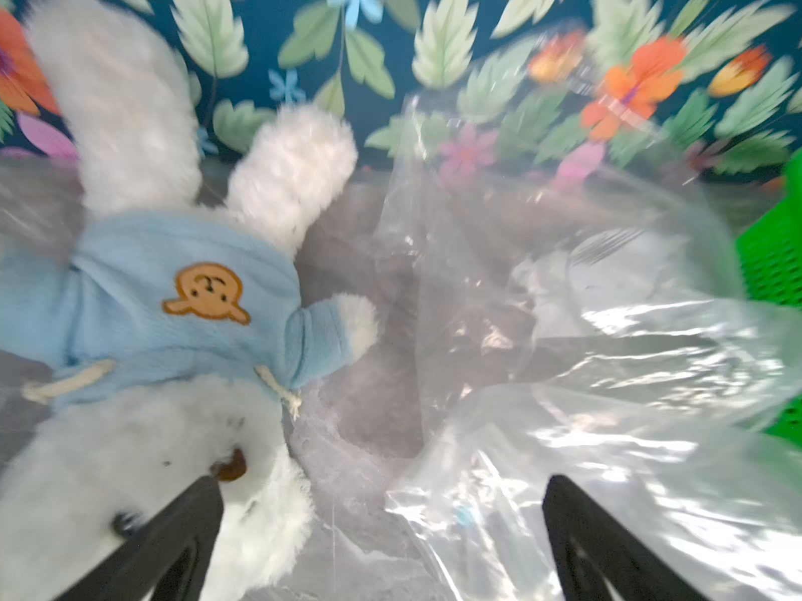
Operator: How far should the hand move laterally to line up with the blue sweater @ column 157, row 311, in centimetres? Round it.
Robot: left: 11 centimetres
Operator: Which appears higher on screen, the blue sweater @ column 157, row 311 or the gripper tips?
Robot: the blue sweater @ column 157, row 311
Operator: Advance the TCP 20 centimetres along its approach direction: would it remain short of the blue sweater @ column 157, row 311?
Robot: no
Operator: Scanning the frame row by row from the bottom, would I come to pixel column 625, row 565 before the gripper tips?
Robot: yes
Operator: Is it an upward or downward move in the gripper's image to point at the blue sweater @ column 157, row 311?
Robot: up
